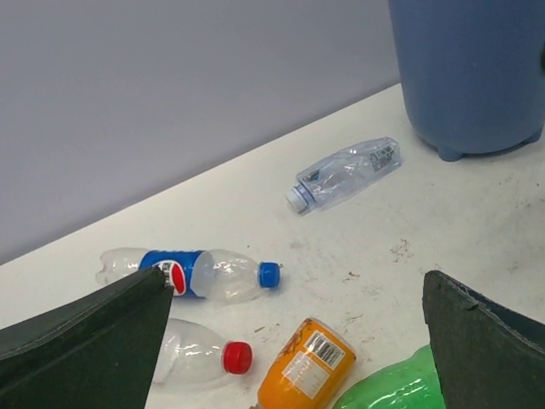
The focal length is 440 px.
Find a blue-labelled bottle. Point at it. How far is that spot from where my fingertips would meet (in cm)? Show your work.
Where the fingertips would meet: pixel (293, 277), depth ≈ 14.9 cm
Blue-labelled bottle: pixel (217, 275), depth ≈ 51.8 cm
Ahead = object depth - fingertip depth = 51.8 - 14.9 = 36.9 cm
Right of the fingertips ≈ -10.3 cm
Down from the fingertips ≈ 3.9 cm
Total distance = sqrt(ahead^2 + right^2 + down^2) = sqrt(36.9^2 + (-10.3)^2 + 3.9^2) = 38.5 cm
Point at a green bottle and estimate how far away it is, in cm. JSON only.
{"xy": [389, 408], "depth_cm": 35.7}
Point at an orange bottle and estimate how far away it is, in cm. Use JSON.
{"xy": [315, 360], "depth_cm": 38.4}
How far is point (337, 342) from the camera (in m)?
0.392
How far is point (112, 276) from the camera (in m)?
0.544
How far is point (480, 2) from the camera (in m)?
0.443
